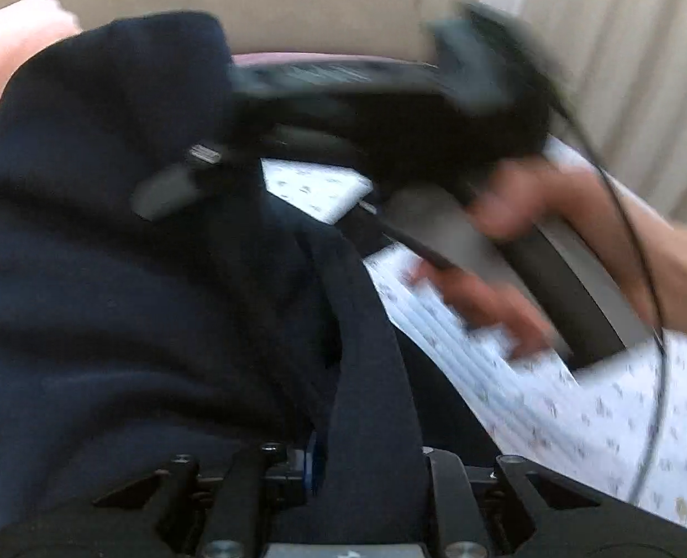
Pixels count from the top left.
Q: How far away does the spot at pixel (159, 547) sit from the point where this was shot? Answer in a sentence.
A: It's about 5.1 cm away.
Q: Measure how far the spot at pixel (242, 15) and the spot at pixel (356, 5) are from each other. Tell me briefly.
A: Estimated: 31.7 cm.
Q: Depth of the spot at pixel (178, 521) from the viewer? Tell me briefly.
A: Roughly 6.6 cm from the viewpoint.
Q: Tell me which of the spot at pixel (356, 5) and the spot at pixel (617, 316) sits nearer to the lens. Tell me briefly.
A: The spot at pixel (617, 316).
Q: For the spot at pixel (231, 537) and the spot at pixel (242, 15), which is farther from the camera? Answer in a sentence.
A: The spot at pixel (242, 15) is more distant.
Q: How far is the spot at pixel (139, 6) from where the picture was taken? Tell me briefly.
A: Close to 62.5 cm.
